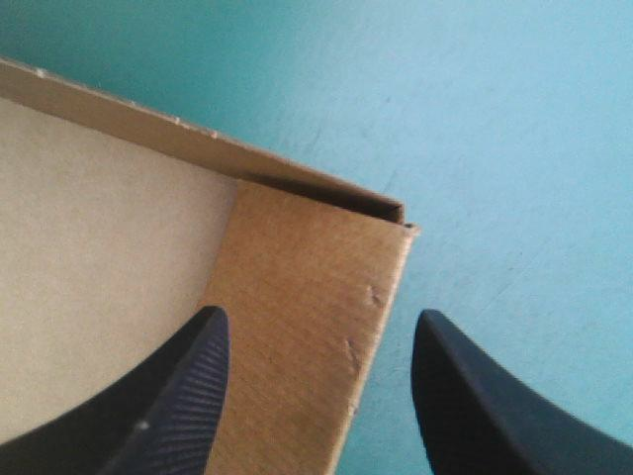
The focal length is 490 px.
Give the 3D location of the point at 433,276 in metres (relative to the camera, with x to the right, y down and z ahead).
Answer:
(0.065, 0.034, 0.269)

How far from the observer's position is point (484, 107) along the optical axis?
271 mm

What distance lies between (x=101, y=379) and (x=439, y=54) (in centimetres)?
25.3

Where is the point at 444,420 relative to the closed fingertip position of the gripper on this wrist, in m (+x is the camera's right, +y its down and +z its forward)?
(0.024, 0.008, -0.026)

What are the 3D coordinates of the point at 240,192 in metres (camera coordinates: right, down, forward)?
(-0.040, -0.012, 0.262)

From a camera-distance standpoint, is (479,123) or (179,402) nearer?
(179,402)

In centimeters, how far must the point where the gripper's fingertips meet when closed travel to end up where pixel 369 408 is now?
16.4

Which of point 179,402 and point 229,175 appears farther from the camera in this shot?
point 229,175

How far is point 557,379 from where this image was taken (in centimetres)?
27.0

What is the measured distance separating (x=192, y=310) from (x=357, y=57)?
0.539 ft

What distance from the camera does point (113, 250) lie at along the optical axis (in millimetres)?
263

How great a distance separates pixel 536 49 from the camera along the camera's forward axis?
0.272 meters

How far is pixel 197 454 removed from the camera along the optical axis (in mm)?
97

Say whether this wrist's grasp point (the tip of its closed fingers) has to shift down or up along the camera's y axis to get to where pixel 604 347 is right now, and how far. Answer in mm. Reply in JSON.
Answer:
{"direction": "down", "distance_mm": 41}

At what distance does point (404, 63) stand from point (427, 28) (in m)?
0.023

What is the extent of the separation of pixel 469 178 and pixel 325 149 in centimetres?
8.1

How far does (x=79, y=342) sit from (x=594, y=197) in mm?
290

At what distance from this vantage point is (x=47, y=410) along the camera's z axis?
0.260 metres

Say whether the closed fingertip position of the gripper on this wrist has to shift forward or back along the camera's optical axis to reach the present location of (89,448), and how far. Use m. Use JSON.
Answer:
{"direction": "back", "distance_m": 0.059}

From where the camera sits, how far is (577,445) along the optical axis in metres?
0.067

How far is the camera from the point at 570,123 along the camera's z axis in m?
0.272

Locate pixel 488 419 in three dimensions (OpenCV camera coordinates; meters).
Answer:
(0.026, 0.031, 0.075)

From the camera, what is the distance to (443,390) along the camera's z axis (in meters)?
0.097

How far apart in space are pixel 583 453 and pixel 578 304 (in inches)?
9.19

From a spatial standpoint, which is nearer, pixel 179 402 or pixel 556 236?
pixel 179 402
